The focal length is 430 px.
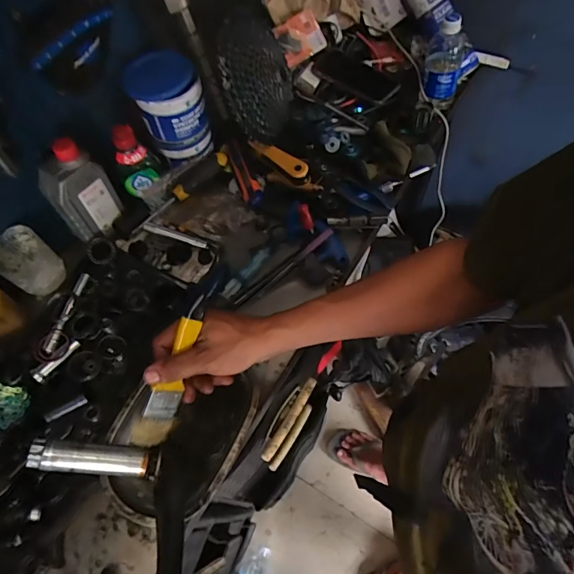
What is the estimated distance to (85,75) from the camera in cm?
56.2

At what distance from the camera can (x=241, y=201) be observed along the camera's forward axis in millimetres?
701

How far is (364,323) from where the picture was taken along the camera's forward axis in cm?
44.2

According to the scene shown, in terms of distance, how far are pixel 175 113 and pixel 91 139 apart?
12.6 cm

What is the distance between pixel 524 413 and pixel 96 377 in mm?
517

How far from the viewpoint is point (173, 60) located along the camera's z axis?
60.7 centimetres

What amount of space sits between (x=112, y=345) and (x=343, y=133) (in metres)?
0.487

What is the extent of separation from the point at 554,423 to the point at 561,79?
2.597 feet

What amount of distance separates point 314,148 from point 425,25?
349 mm

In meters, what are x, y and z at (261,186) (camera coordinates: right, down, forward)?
(-0.043, -0.171, 0.720)

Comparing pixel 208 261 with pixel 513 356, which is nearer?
pixel 513 356

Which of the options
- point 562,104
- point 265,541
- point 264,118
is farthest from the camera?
point 265,541

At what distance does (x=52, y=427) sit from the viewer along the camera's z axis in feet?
1.862

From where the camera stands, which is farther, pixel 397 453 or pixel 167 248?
pixel 167 248

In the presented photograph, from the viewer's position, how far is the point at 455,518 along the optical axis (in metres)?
0.359

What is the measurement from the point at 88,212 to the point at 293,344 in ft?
1.277

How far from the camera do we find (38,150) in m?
0.569

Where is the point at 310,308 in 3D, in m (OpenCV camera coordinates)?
(0.024, 0.023, 0.448)

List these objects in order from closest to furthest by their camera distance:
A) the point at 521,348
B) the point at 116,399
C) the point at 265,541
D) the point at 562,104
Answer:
the point at 521,348
the point at 116,399
the point at 562,104
the point at 265,541

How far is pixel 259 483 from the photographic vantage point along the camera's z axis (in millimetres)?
884

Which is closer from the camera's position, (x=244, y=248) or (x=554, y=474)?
(x=554, y=474)

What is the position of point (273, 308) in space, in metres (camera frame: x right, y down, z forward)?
(-0.020, 0.031, 0.645)

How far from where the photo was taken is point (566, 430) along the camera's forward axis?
22.1 centimetres
